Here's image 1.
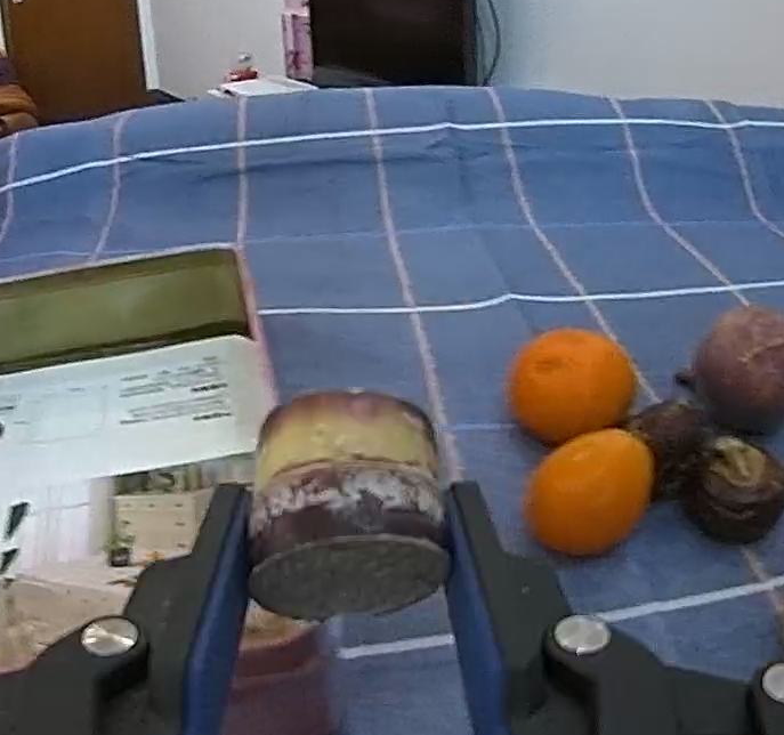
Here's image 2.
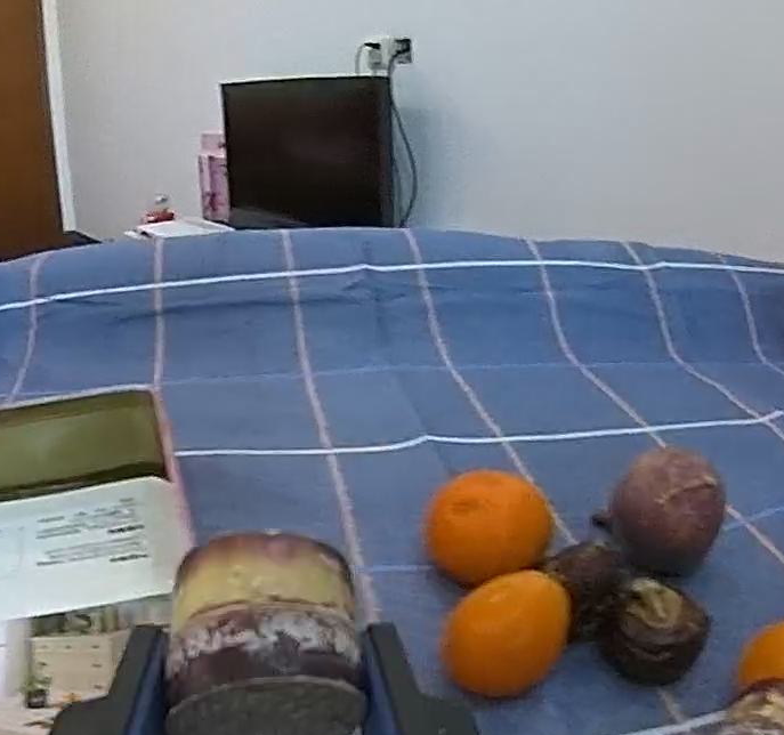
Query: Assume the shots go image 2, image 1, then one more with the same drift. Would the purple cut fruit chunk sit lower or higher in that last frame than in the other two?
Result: higher
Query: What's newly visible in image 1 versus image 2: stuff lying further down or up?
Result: down
